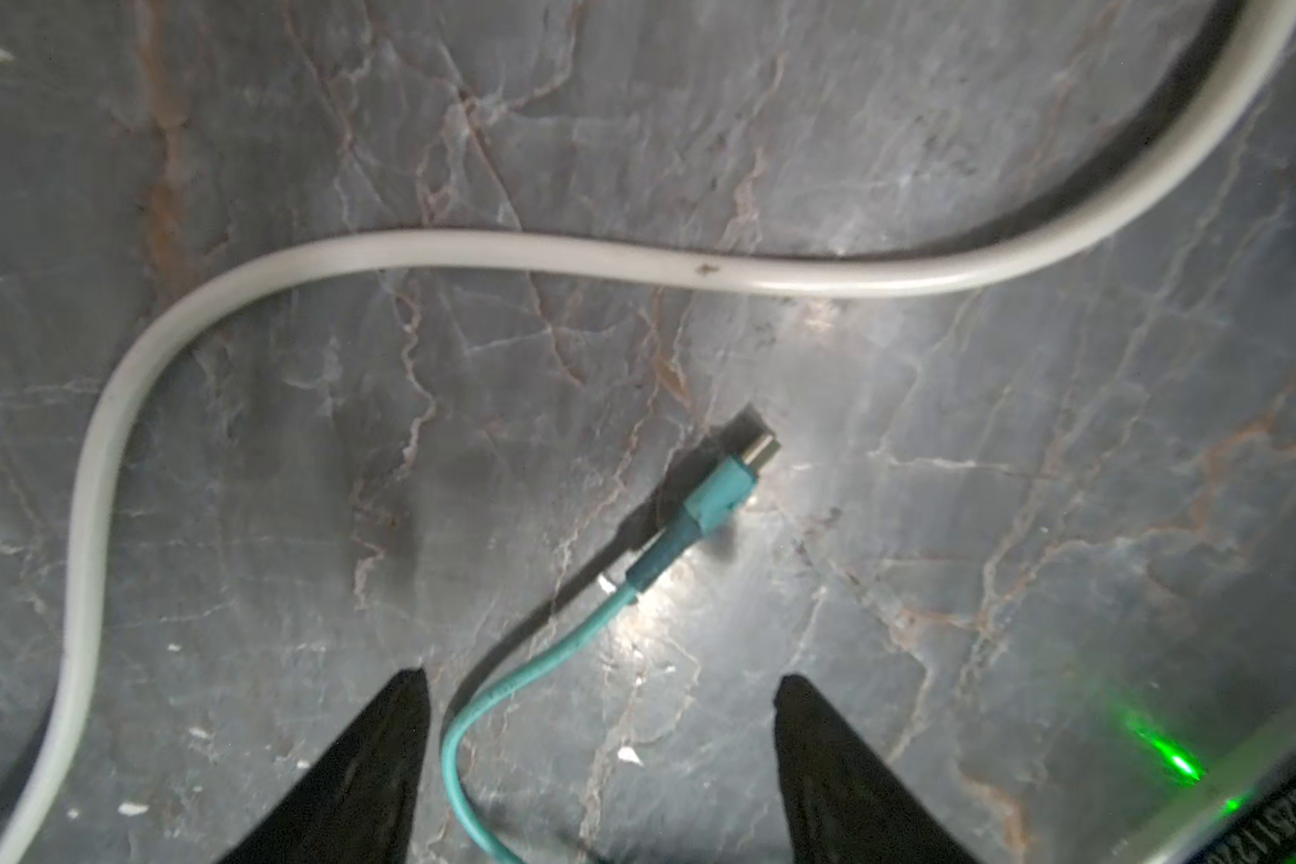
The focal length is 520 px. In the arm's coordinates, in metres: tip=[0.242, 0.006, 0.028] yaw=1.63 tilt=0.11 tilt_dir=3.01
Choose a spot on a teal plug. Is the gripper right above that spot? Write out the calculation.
Teal plug: pixel (720, 491)
Spot straight below the gripper: (610, 617)
Error right in the image ~ 0.022 m
Error up in the image ~ 0.031 m
Image right, in the arm's axes = (cos(yaw), sin(yaw)) = (cos(1.63), sin(1.63)) = (-0.059, 0.998)
Image up, in the arm's axes = (-sin(yaw), cos(yaw)) = (-0.998, -0.059)
Move = error right * image right + error up * image up = 0.022 * (-0.059, 0.998) + 0.031 * (-0.998, -0.059) = (-0.032, 0.020) m
New position = tip + move = (0.242, 0.006) + (-0.032, 0.020) = (0.210, 0.026) m
Distance to move = sqrt((-0.032)**2 + 0.020**2) = 0.038 m
Lined up (within 0.02 m)? 0.038 >= 0.02, so no
